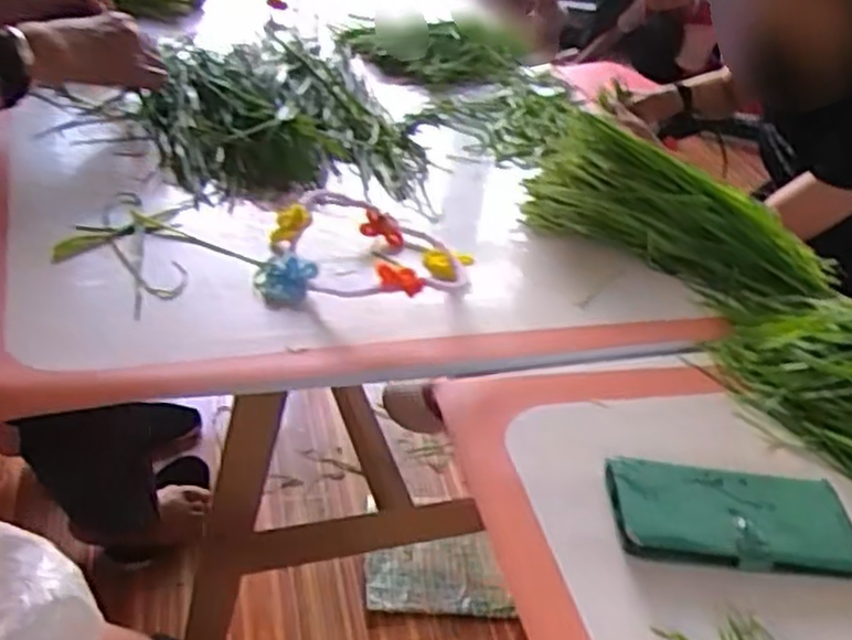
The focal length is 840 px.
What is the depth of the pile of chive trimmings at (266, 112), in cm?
91.8
